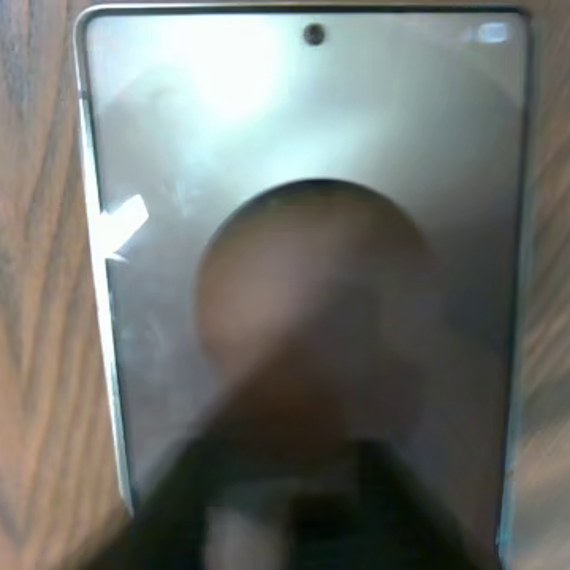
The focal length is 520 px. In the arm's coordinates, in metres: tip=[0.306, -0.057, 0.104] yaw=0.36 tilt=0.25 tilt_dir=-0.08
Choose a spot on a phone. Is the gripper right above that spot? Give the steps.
Phone: at (258, 103)
Going straight down, the gripper lands at: (222, 216)
Error right in the picture ≈ 0.015 m
Error up in the picture ≈ 0.039 m
Picture right, in the arm's axes = (cos(yaw), sin(yaw)) = (cos(0.36), sin(0.36)) = (0.936, 0.352)
Picture up, in the arm's axes = (-sin(yaw), cos(yaw)) = (-0.352, 0.936)
Move = error right × picture right + error up × picture up = 0.015 × (0.936, 0.352) + 0.039 × (-0.352, 0.936) = (0.000, 0.042) m
Goal = tip + move = (0.306, -0.057) + (0.000, 0.042) = (0.306, -0.015) m
Distance to move = √(0.000² + 0.042²) = 0.042 m
Lined up (within 0.02 m)? 0.042 ≥ 0.02, so no
